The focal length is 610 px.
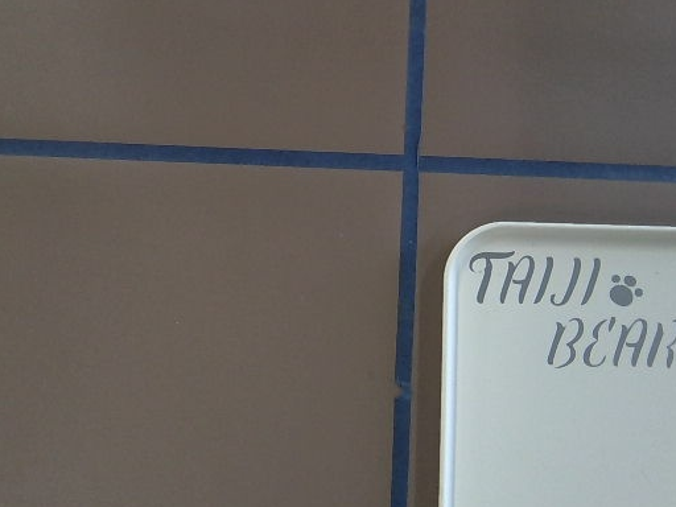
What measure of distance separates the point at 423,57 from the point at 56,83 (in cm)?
22.2

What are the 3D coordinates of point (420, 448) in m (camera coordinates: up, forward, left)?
(-0.116, 0.368, -0.049)

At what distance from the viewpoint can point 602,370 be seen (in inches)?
14.67

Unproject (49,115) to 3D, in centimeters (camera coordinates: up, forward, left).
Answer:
(8.3, 36.2, 17.3)

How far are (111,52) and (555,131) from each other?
0.271 metres

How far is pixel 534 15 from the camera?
1.235 feet

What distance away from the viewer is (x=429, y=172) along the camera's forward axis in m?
0.372

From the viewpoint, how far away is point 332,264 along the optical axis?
36.8 cm

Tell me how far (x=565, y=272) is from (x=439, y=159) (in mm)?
101

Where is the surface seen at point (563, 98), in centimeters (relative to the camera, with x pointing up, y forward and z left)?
(9.4, 37.6, -13.6)

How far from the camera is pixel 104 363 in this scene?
1.184ft

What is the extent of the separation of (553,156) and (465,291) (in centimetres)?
9.7

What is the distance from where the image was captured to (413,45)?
373mm

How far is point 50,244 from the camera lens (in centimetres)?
36.1

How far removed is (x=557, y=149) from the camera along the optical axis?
376mm

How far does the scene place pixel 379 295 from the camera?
0.369 meters

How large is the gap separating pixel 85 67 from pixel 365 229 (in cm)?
19.4

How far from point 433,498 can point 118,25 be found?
340mm
